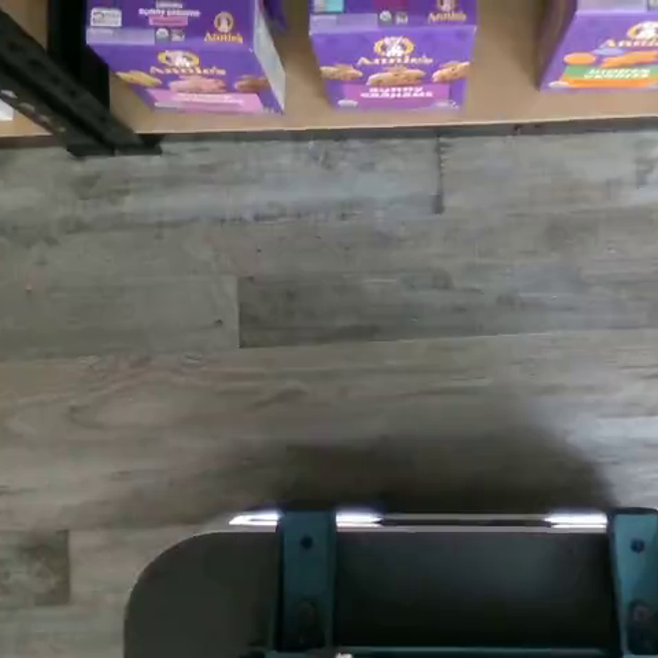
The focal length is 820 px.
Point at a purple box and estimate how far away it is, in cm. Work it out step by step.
Location: (193, 55)
Edge pixels: (100, 56), (277, 56)
Size in the image = 277 - 100 = 177 px
Actual size: about 15.7 cm
Depth = focal length * actual size / size in the image = 820 * 15.7 / 177 = 72.7 cm
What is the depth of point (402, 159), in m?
0.952
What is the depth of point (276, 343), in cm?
94.2
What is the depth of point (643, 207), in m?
0.947
